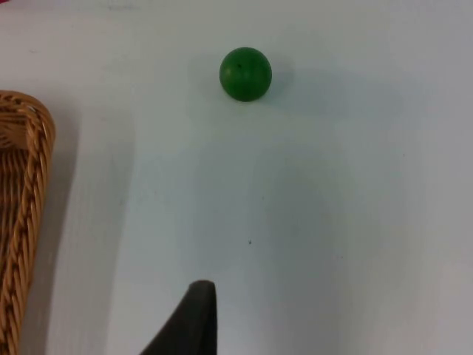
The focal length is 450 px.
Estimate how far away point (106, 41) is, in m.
0.418
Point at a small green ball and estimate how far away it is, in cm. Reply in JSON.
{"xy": [245, 73], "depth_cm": 36.5}
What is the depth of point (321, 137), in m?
0.385
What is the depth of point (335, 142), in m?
0.384
